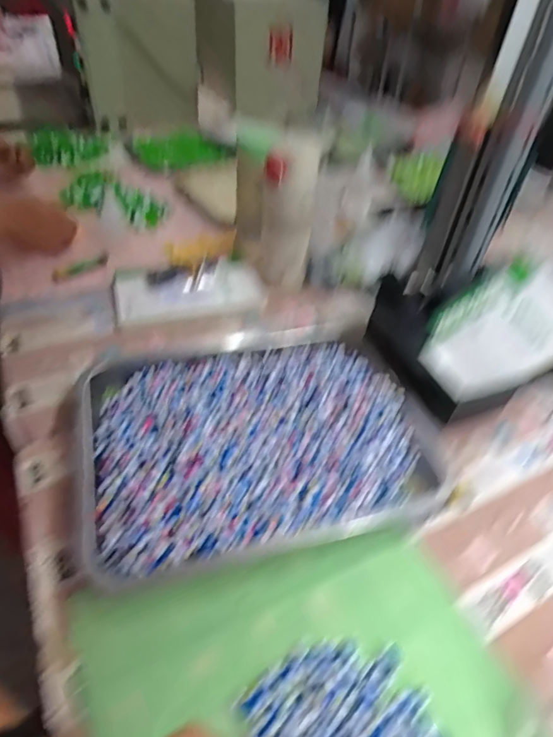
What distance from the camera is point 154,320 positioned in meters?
0.58

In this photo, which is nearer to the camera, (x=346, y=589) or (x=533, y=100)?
(x=346, y=589)

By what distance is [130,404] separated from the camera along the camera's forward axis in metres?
0.47

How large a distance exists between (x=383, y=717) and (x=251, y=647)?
0.10m

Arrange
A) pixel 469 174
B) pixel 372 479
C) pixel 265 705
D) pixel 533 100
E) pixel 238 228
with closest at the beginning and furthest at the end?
1. pixel 265 705
2. pixel 372 479
3. pixel 533 100
4. pixel 469 174
5. pixel 238 228

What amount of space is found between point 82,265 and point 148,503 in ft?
1.55

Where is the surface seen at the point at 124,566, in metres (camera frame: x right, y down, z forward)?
(-0.123, 0.160, 0.353)

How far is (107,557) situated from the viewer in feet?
1.21

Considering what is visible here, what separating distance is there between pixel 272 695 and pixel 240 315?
43.0cm

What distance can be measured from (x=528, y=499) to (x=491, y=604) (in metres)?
0.13

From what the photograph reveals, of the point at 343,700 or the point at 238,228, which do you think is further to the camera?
the point at 238,228

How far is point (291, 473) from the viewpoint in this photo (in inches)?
16.57

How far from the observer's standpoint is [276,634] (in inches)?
13.89

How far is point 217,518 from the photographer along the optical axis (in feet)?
1.21

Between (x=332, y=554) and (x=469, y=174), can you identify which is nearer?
(x=332, y=554)

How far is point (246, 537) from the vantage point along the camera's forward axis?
1.234 feet

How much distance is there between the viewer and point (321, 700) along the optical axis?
313mm

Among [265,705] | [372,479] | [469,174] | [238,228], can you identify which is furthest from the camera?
[238,228]

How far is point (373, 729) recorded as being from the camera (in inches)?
11.88

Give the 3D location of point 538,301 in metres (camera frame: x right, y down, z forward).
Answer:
(0.314, -0.080, 0.523)

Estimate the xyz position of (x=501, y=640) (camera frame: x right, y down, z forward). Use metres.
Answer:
(0.189, 0.228, 0.367)

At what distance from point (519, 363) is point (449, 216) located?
0.23m

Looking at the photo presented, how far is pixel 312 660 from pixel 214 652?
0.08 metres
